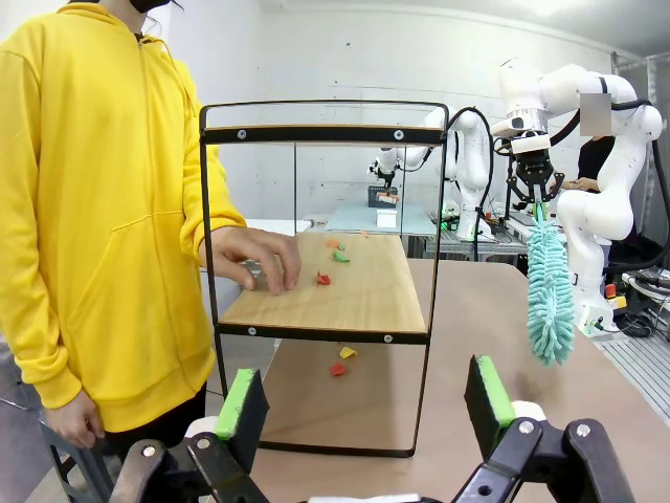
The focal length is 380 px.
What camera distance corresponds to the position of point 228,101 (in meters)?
2.609

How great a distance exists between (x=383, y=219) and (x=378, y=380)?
5.095 feet

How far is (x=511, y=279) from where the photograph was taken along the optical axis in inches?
37.75

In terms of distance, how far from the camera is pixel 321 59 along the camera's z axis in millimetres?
3334

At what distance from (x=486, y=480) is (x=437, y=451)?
0.370 m

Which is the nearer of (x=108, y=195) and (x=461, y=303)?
(x=108, y=195)

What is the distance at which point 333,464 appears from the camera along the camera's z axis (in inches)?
14.61

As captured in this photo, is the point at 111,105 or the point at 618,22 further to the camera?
the point at 618,22

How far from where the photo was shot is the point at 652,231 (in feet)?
8.918

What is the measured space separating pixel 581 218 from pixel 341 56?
312.8 centimetres

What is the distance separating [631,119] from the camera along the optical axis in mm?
674

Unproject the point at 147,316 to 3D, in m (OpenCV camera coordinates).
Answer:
(-0.269, 0.085, 0.492)

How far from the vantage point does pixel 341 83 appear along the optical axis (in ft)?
11.112

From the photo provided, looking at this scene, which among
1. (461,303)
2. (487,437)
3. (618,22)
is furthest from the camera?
(618,22)

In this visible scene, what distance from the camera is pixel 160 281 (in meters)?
0.519

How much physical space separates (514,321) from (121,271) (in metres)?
0.714

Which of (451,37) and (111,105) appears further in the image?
(451,37)

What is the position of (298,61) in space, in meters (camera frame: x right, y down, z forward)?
(-0.356, -1.905, 3.346)

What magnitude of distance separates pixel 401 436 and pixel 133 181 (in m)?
0.472

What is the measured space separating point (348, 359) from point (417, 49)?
3.557m

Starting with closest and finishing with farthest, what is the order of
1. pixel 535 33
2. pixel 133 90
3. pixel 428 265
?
pixel 133 90 → pixel 428 265 → pixel 535 33

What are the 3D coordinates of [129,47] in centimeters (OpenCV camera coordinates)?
(-29.3, -29.8, 42.5)

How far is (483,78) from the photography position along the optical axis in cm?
330.5
